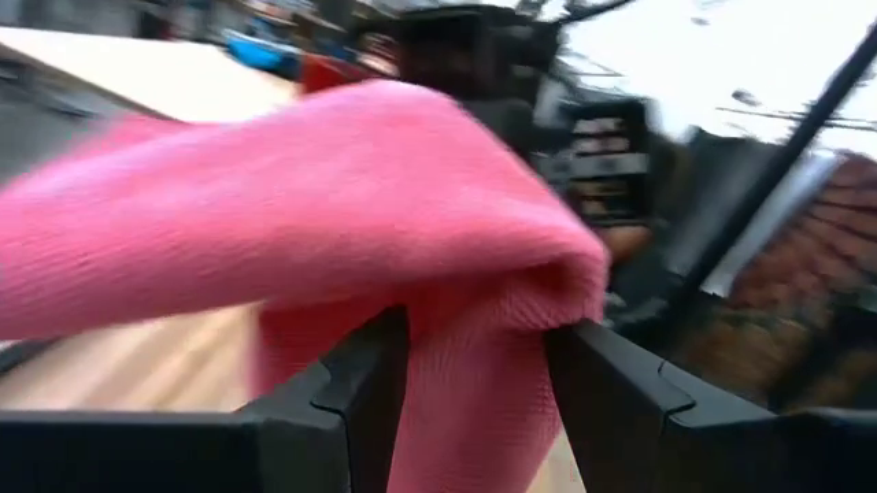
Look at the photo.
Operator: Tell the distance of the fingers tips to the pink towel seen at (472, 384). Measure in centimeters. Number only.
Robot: 1.4
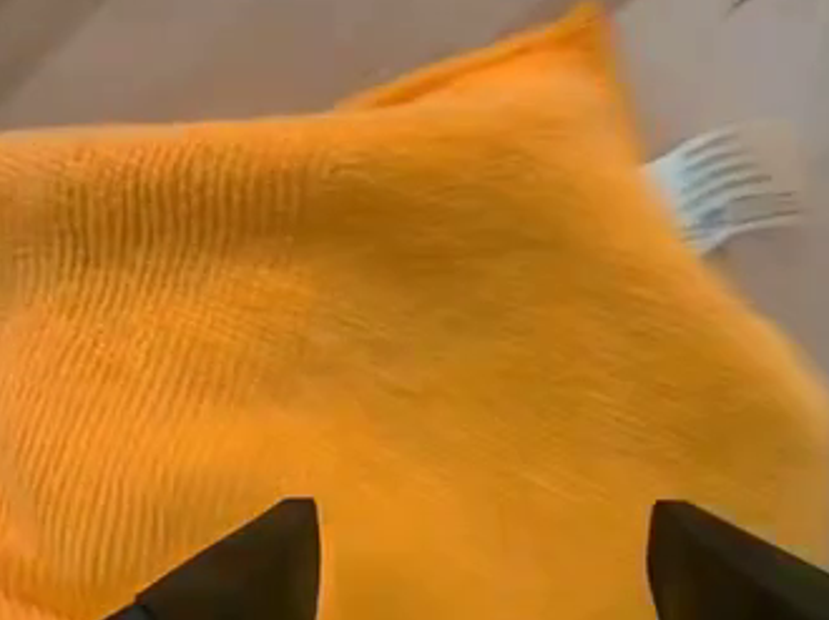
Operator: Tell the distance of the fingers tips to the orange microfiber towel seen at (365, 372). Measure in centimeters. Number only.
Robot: 5.3
